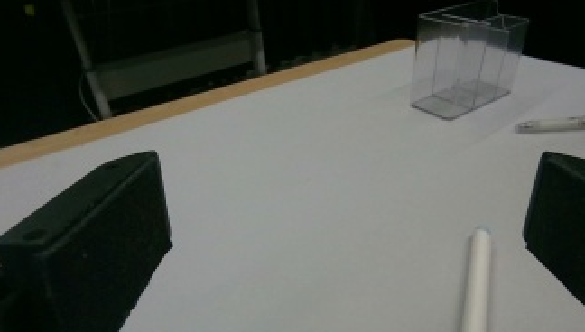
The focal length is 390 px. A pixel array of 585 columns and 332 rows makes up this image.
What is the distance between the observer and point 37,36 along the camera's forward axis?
5.201 feet

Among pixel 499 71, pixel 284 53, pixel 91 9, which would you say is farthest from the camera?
pixel 284 53

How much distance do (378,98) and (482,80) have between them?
12.4cm

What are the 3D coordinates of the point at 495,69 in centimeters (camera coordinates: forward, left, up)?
(43.8, -23.2, 11.1)

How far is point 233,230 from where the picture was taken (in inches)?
11.82

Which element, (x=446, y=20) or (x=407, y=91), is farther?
(x=407, y=91)

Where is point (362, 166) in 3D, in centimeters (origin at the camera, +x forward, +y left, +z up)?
(36.2, -6.5, -0.1)

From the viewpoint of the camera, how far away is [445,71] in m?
0.42

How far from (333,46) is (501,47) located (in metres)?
2.66

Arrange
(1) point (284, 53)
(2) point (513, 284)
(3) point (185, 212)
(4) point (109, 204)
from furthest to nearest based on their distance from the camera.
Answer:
(1) point (284, 53), (3) point (185, 212), (2) point (513, 284), (4) point (109, 204)

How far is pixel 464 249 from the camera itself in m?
0.26

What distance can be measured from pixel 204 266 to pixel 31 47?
1.72m

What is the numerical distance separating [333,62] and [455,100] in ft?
0.94

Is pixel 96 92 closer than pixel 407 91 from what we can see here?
No

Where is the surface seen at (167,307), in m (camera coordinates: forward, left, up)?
(0.243, 0.077, -0.088)

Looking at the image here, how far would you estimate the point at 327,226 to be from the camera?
29.4 centimetres

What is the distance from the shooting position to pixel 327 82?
55.5cm

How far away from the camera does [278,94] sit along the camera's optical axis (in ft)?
1.73

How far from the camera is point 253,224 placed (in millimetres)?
304

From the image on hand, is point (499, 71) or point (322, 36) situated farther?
point (322, 36)

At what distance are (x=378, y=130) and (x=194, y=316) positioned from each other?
272mm

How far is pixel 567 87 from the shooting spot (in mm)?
482

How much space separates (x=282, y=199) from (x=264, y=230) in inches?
1.54
